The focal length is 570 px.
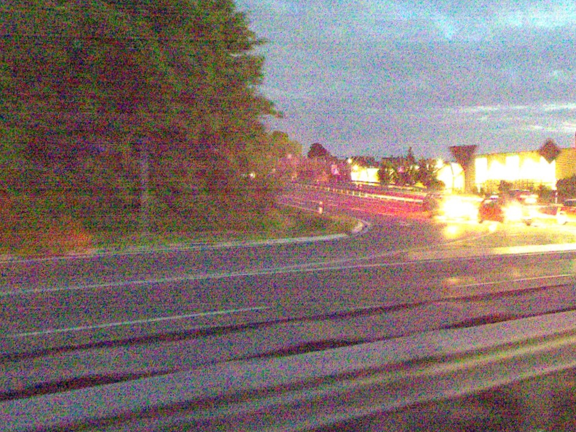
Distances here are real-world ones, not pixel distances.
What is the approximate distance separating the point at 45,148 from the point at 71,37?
4.29m

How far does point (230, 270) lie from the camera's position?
39.9ft

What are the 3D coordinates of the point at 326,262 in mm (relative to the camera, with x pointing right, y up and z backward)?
(889, -1020, -13008)

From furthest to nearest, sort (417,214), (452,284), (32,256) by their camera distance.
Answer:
(417,214), (32,256), (452,284)

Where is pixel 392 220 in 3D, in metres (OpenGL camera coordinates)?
(6.65, -0.31, -35.75)

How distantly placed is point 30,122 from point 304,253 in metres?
9.83

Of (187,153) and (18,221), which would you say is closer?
(18,221)

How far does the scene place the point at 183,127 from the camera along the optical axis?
877 inches

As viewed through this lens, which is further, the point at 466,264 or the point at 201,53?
the point at 201,53

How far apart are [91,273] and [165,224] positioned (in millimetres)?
10476

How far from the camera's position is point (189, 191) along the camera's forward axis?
75.9 feet

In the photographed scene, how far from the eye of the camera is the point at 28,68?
22.6 metres

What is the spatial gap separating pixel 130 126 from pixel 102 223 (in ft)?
11.8

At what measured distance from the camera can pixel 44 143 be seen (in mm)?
21366

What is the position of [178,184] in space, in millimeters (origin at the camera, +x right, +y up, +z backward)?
(-4195, 1227, -23284)

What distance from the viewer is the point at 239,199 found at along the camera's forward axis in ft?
85.6

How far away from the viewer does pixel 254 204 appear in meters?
27.6

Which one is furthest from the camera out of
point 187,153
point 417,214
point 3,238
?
point 417,214

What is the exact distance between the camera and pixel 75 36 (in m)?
23.5

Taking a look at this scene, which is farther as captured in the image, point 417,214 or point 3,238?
point 417,214

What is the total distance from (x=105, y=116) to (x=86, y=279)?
1300 cm

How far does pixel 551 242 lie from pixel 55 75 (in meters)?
19.3

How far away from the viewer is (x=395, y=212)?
145ft
